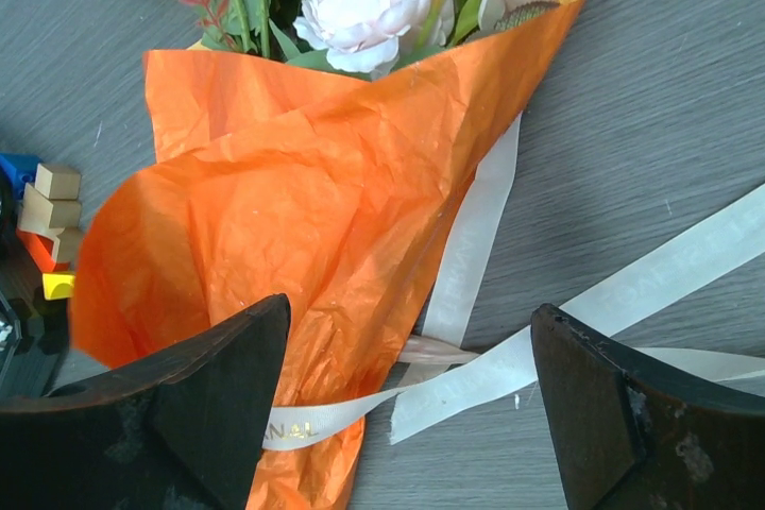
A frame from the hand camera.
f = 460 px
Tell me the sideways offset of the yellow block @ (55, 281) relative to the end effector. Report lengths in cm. Maybe 33.0 cm left.
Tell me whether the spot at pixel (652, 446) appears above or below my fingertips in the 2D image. In the 2D image, the spot at pixel (652, 446) is below the fingertips.
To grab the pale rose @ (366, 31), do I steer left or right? Confirmed: left.
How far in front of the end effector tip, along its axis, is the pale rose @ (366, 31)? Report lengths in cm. 11.1 cm more.
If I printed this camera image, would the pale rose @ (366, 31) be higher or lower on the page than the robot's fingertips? The pale rose @ (366, 31) is higher in the camera image.
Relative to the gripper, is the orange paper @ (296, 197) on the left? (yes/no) yes
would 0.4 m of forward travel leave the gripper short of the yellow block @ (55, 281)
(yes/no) no
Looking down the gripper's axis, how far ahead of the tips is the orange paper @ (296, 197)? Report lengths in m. About 0.093 m, forward only.
